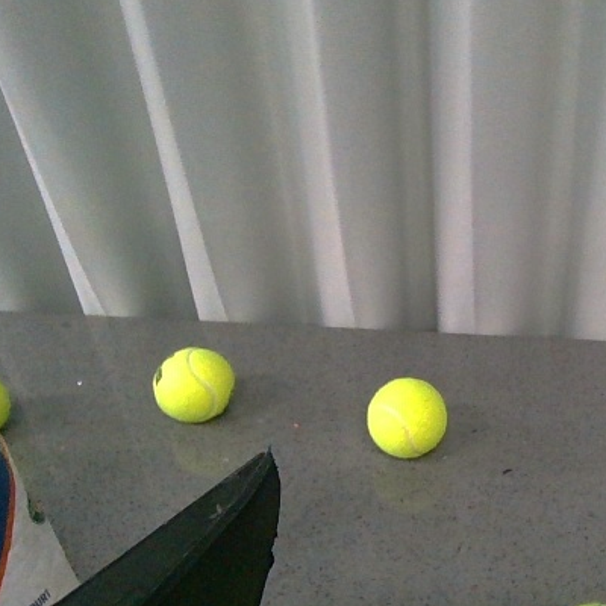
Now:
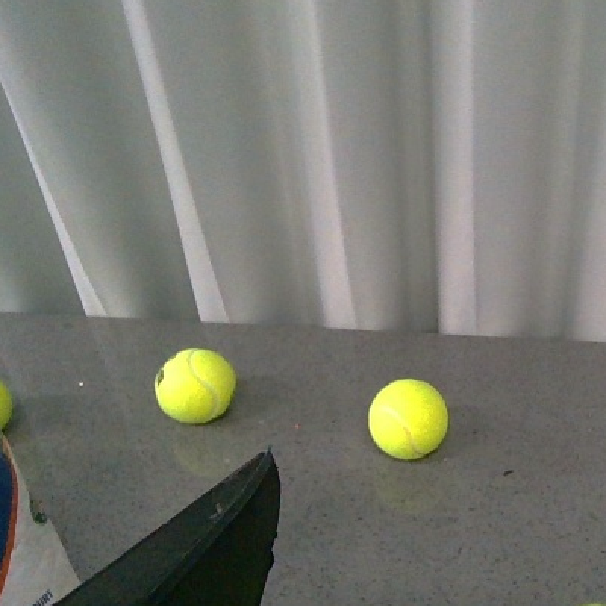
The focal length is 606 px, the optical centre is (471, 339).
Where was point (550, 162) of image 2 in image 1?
[549, 161]
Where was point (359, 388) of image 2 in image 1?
[358, 387]
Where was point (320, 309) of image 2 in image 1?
[319, 308]
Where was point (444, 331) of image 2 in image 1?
[443, 329]
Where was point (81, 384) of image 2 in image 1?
[79, 383]
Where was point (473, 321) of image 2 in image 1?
[472, 320]
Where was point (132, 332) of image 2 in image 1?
[131, 331]
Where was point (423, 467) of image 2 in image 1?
[422, 466]
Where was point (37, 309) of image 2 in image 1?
[35, 309]
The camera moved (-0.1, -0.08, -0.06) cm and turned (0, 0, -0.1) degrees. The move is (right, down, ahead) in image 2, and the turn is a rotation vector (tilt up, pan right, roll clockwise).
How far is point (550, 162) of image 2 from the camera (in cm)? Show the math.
Same point in image 1: (549, 161)
Lens distortion: small
Without the rotation = (549, 161) rotated by (0, 0, 0.1) degrees = (549, 161)
Parallax in x = 549 - 550 = -1 px, too small to triangulate
Depth ≈ 64.7 cm
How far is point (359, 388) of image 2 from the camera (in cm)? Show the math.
Same point in image 1: (358, 387)
Lens distortion: small
Without the rotation = (358, 387) rotated by (0, 0, 0.1) degrees = (358, 387)
Parallax in x = 358 - 359 = -1 px, too small to triangulate
Depth ≈ 62.5 cm
